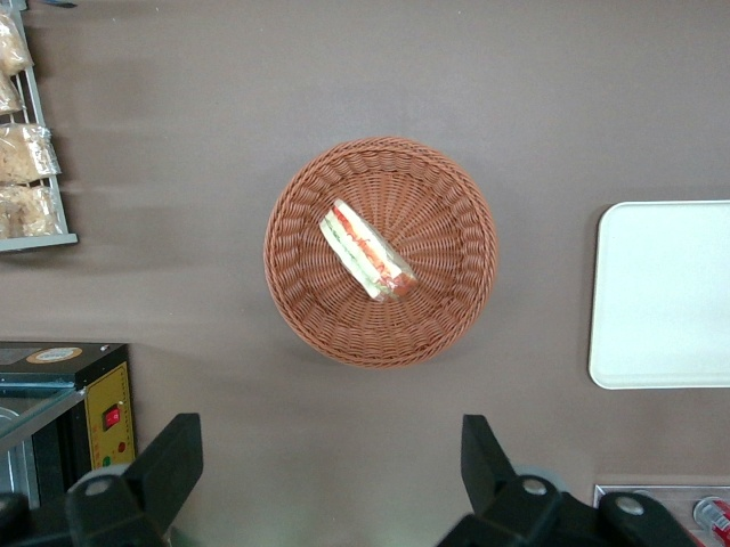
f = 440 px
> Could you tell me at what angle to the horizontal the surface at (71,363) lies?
88 degrees
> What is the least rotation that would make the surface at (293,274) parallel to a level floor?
52 degrees
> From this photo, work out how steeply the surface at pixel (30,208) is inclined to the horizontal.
7 degrees
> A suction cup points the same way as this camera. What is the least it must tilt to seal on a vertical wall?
81 degrees
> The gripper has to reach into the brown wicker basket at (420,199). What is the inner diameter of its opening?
10.8 inches
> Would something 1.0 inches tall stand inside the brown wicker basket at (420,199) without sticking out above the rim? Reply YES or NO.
YES
